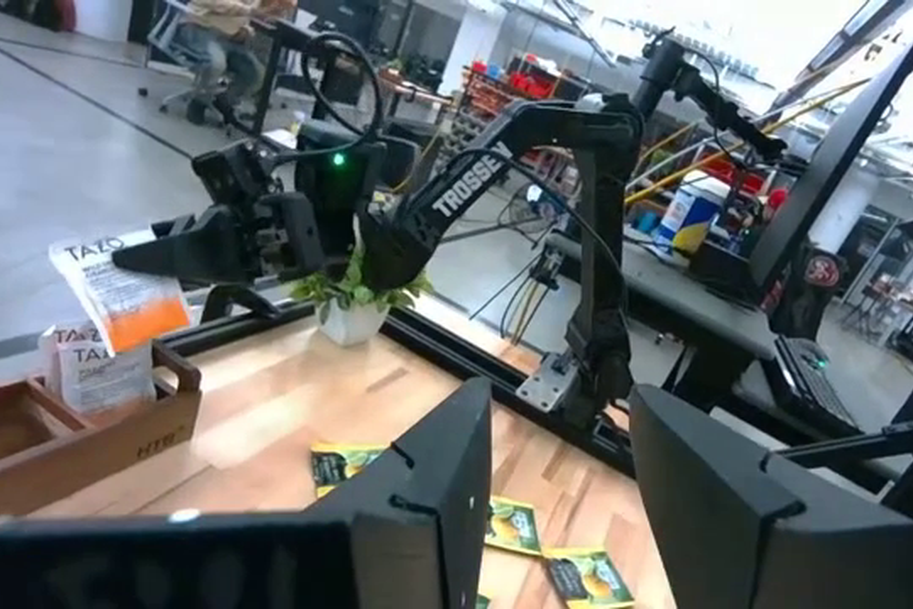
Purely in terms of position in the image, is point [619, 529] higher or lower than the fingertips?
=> Lower
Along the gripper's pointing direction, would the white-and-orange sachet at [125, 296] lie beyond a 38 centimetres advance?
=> No
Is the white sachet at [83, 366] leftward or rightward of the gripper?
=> Left
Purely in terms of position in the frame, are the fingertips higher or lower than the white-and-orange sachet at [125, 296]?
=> Lower
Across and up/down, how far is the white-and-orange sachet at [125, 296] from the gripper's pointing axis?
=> Left: 28.2 centimetres / down: 6.4 centimetres
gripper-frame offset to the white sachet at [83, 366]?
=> Left: 32.4 centimetres / down: 11.6 centimetres / forward: 25.5 centimetres
